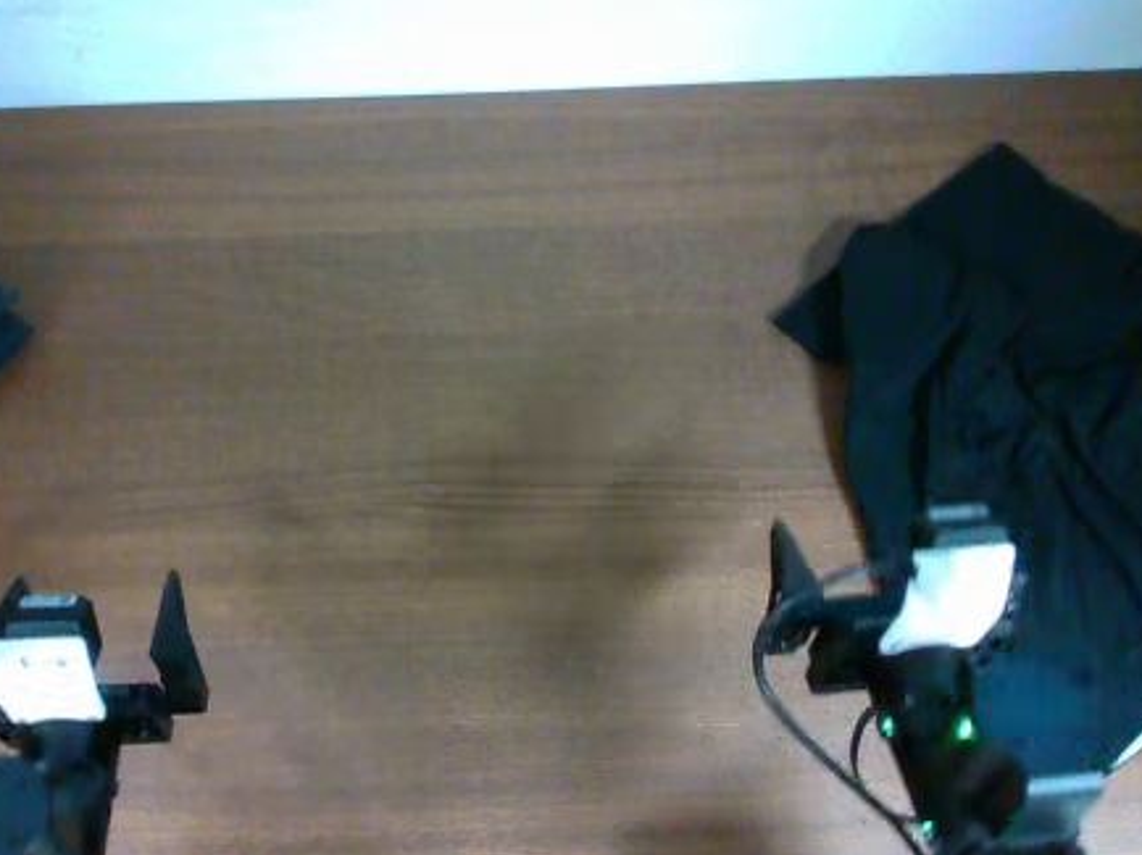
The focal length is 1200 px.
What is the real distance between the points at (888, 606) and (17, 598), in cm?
52.6
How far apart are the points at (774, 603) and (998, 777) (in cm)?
18.6
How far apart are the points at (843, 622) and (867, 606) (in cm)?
1.8
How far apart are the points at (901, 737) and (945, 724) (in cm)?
6.0
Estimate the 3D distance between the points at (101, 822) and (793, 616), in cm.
40.4
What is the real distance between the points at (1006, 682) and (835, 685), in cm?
14.0
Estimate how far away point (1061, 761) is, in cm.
54.0
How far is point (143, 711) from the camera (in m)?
0.70
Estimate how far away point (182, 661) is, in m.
0.71
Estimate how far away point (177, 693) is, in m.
0.73
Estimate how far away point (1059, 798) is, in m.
0.53
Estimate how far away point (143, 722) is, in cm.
71.6
